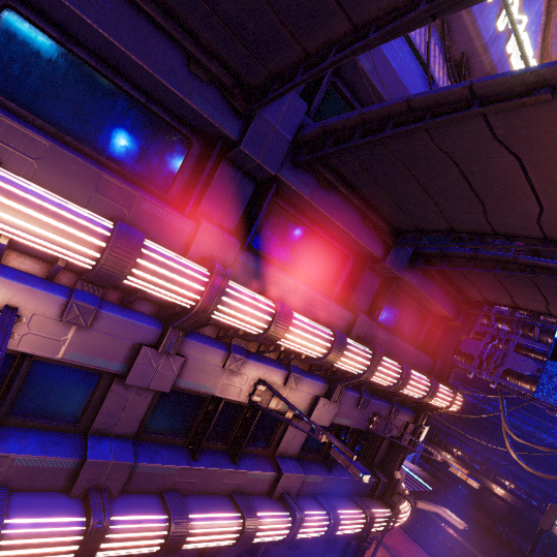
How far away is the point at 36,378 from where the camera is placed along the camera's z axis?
5.63 metres

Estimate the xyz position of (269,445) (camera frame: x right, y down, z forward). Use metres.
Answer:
(-0.28, 4.73, 9.02)

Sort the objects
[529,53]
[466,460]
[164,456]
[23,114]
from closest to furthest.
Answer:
[23,114], [164,456], [529,53], [466,460]

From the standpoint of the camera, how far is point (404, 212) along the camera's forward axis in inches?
308

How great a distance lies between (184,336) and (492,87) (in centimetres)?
584

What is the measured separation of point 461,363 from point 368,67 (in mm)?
15346

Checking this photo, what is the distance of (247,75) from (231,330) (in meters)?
4.46

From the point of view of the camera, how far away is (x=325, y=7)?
13.0ft

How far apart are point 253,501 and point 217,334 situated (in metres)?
4.62

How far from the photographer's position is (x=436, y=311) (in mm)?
11824

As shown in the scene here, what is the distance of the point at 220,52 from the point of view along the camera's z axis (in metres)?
5.30

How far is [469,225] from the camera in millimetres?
7165

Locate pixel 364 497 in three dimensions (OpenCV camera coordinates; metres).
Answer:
(2.97, 7.67, 11.21)

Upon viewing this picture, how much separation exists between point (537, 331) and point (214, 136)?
17.8 metres

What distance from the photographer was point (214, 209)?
6.59 meters

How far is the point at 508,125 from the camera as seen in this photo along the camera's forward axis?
170 inches

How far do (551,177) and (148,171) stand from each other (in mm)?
6264

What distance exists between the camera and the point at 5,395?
5207 millimetres

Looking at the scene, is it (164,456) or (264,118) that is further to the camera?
(164,456)

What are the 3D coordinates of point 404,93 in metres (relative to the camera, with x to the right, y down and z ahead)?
(2.98, -4.37, 8.28)

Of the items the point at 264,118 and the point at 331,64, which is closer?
the point at 331,64

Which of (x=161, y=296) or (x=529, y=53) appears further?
(x=529, y=53)

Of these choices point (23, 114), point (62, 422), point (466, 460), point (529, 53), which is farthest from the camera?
point (466, 460)
